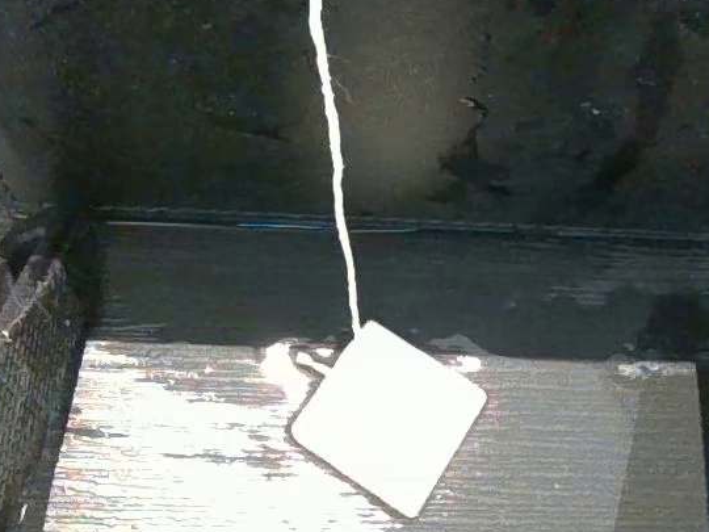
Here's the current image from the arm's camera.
What does the paper tag at 385,421 measure across?
Answer: 21 millimetres
